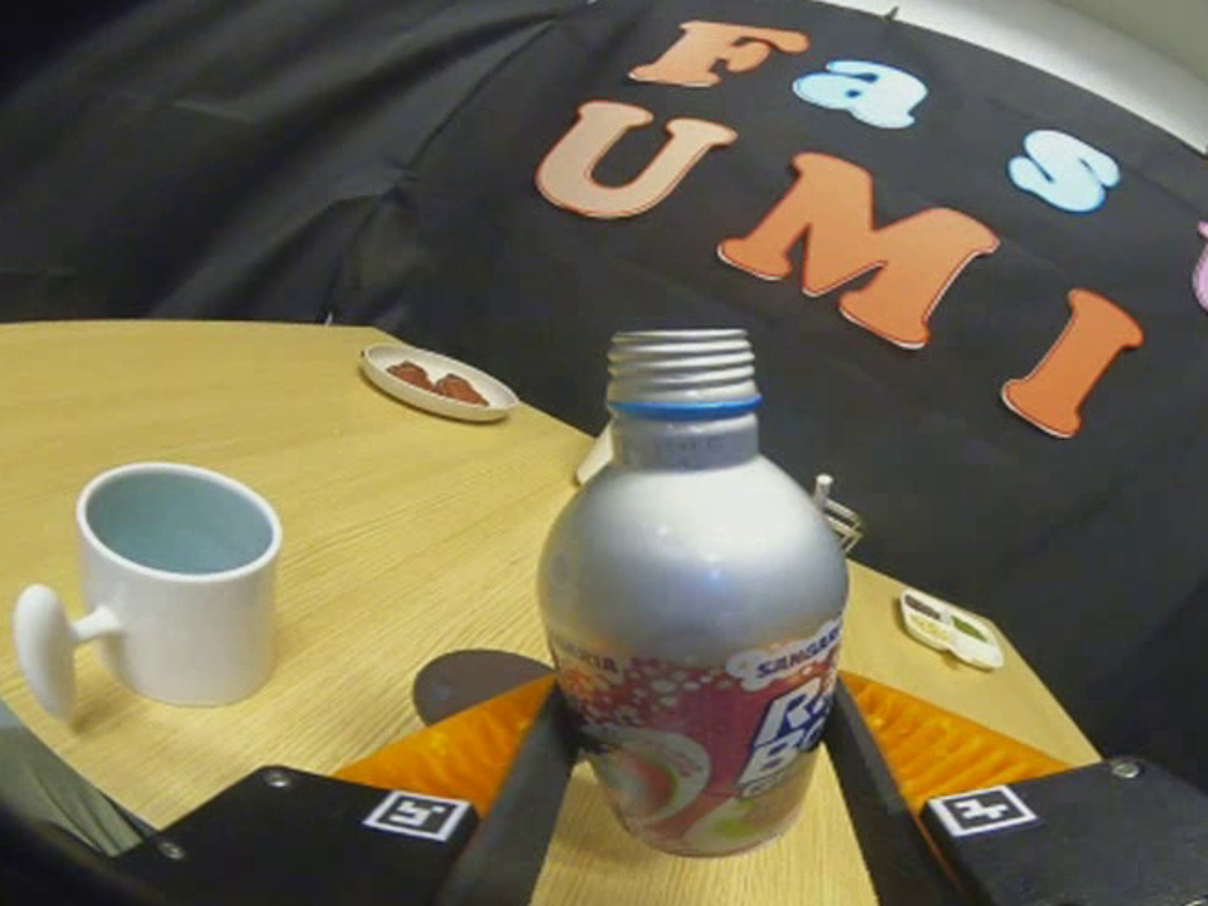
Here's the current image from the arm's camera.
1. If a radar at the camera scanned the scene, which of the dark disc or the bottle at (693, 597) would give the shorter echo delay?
the bottle
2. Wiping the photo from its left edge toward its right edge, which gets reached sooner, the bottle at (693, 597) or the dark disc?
the dark disc
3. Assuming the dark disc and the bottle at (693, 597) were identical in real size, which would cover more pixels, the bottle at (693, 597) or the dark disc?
the bottle
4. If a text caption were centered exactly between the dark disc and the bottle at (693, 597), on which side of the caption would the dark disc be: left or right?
left
